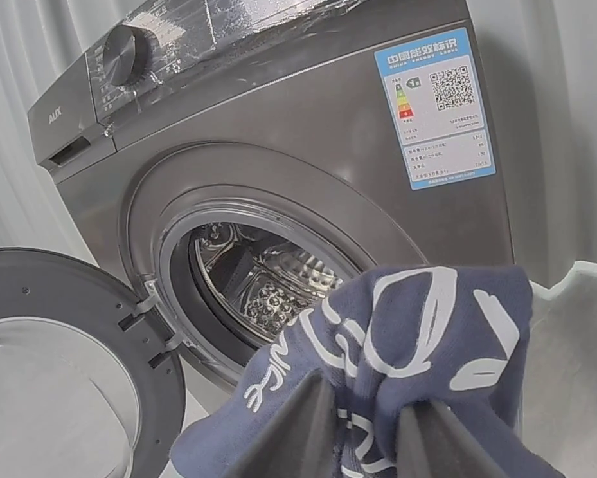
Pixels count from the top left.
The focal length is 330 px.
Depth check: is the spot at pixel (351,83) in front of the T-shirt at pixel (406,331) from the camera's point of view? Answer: No.
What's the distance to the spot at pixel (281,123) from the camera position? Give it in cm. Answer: The depth is 26.8cm.
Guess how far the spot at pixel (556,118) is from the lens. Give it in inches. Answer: Approximately 22.9in.
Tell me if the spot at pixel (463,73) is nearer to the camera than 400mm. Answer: Yes.
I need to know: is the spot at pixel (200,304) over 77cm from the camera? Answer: No.
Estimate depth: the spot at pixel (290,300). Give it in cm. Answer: The spot at pixel (290,300) sits about 70.5cm away.
